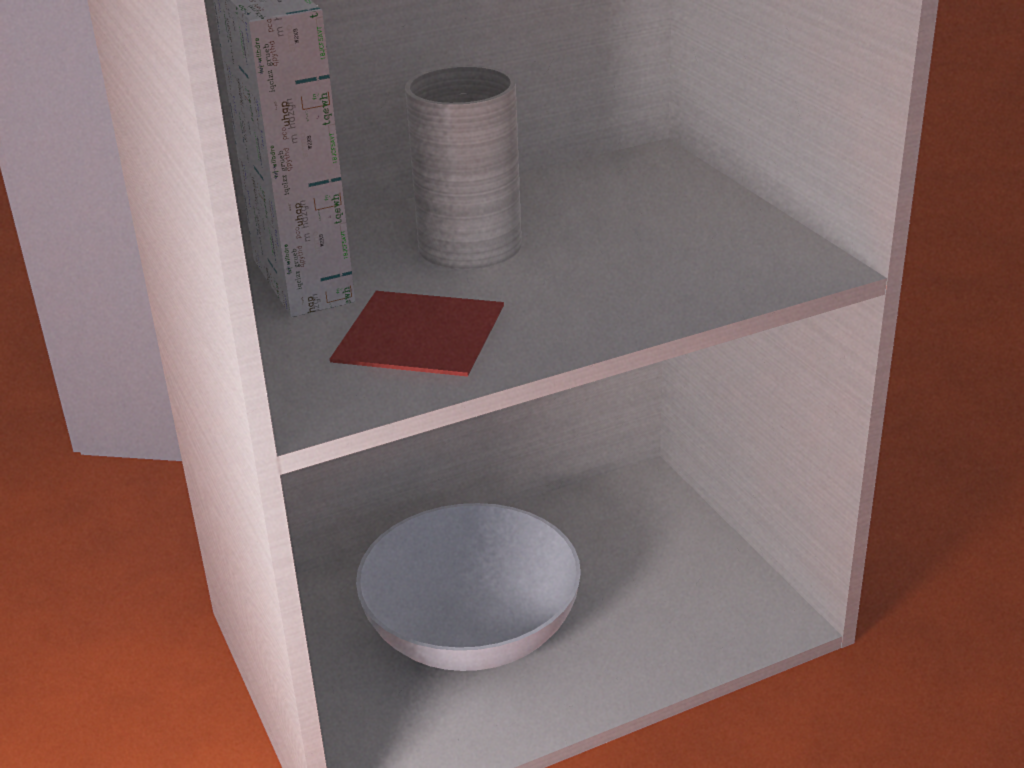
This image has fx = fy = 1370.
Looking at this photo, is the surface at (345, 488) farther from the camera than the tile at (419, 333)?
Answer:
yep
How far off is the surface at (505, 534) from the tile at (419, 333), in cm? Round it.
Answer:
30 cm
please estimate depth for the box at (287, 148)
Use cm. Round it.
Answer:
76 cm
How far back from the lens is the bowl at (468, 585), in cm? Round it.
Answer:
104 cm
Estimate the distance from the camera to the surface at (505, 534). Use cm. Round it.
Answer:
105 cm
Could you estimate how far the surface at (799, 428) is from the camera, in cm? Round it.
Answer:
97 cm
Distance from the box at (287, 148) to the bowl at (468, 585), in cm? Round it.
Answer:
41 cm
